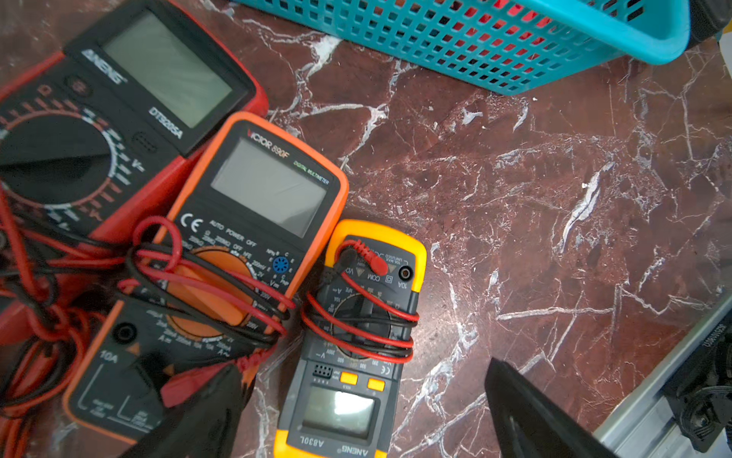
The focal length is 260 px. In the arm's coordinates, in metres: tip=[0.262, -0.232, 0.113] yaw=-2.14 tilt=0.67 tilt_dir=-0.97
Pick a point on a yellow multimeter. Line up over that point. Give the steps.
Yellow multimeter: at (357, 336)
Where the gripper would land: (338, 335)
Gap right in the image ≈ 0.011 m
Gap up in the image ≈ -0.001 m
Image right, in the arm's axes = (cos(yaw), sin(yaw)) = (cos(-2.14), sin(-2.14)) = (-0.539, -0.842)
Image up, in the arm's axes = (-sin(yaw), cos(yaw)) = (0.842, -0.539)
Move = gap right · image right + gap up · image up = 0.011 · (-0.539, -0.842) + (-0.001) · (0.842, -0.539) = (-0.007, -0.009) m
New position = tip + move = (0.262, -0.232) + (-0.007, -0.009) = (0.255, -0.241) m
Distance to move = √((-0.007)² + (-0.009)²) = 0.011 m
Lined up before the move (within 0.02 m)? 0.011 < 0.02, so yes
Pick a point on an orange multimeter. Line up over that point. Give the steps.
Orange multimeter: at (244, 237)
Where the gripper would land: (338, 335)
Gap right in the image ≈ -0.051 m
Gap up in the image ≈ 0.053 m
Image right, in the arm's axes = (cos(yaw), sin(yaw)) = (cos(-2.14), sin(-2.14)) = (-0.539, -0.842)
Image up, in the arm's axes = (-sin(yaw), cos(yaw)) = (0.842, -0.539)
Move = gap right · image right + gap up · image up = -0.051 · (-0.539, -0.842) + 0.053 · (0.842, -0.539) = (0.072, 0.014) m
New position = tip + move = (0.262, -0.232) + (0.072, 0.014) = (0.334, -0.218) m
Distance to move = √(0.072² + 0.014²) = 0.073 m
Lined up before the move (within 0.02 m)? 0.073 ≥ 0.02, so no
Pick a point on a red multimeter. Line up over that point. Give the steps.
Red multimeter: at (100, 138)
Where the gripper would land: (338, 335)
Gap right in the image ≈ -0.126 m
Gap up in the image ≈ 0.101 m
Image right, in the arm's axes = (cos(yaw), sin(yaw)) = (cos(-2.14), sin(-2.14)) = (-0.539, -0.842)
Image up, in the arm's axes = (-sin(yaw), cos(yaw)) = (0.842, -0.539)
Move = gap right · image right + gap up · image up = -0.126 · (-0.539, -0.842) + 0.101 · (0.842, -0.539) = (0.153, 0.052) m
New position = tip + move = (0.262, -0.232) + (0.153, 0.052) = (0.415, -0.180) m
Distance to move = √(0.153² + 0.052²) = 0.162 m
Lined up before the move (within 0.02 m)? 0.162 ≥ 0.02, so no
